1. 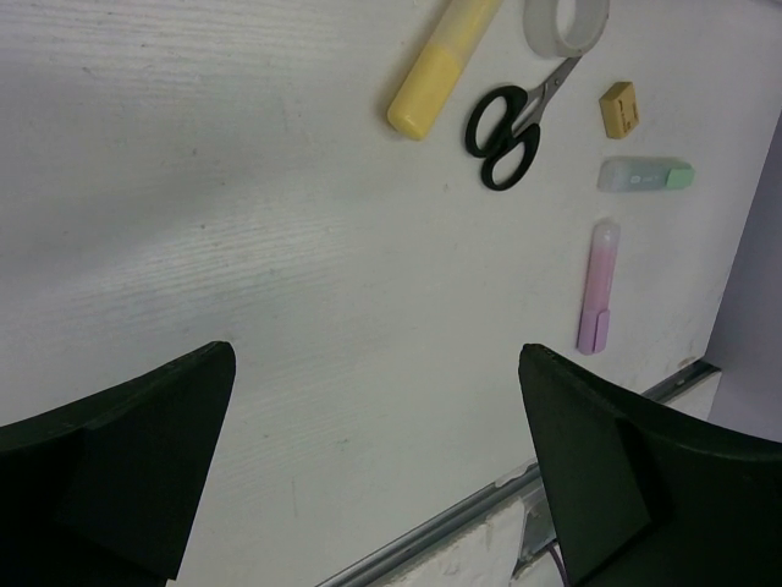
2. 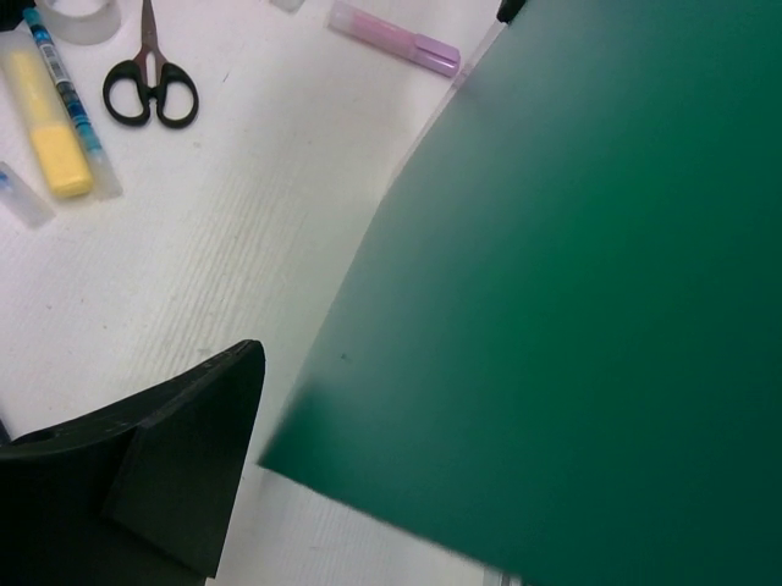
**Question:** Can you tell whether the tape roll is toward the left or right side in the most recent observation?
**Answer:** left

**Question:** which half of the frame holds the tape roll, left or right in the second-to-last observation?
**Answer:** right

